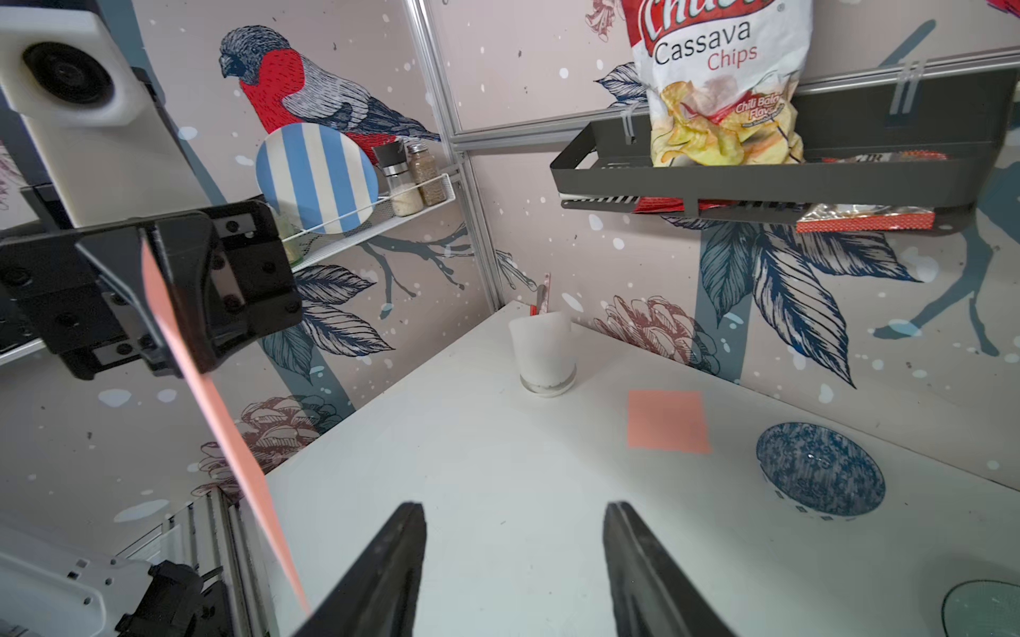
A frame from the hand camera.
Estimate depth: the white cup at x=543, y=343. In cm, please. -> The camera is separated from the white cup at x=543, y=343 by 62.2 cm.
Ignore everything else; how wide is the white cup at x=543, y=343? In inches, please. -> To grasp the white cup at x=543, y=343, the gripper must open about 4.2 in.
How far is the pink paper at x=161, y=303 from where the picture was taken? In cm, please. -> In camera coordinates, the pink paper at x=161, y=303 has a depth of 13.4 cm.
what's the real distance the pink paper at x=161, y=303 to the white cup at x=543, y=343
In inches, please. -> The straight-line distance between the pink paper at x=161, y=303 and the white cup at x=543, y=343 is 20.7 in.
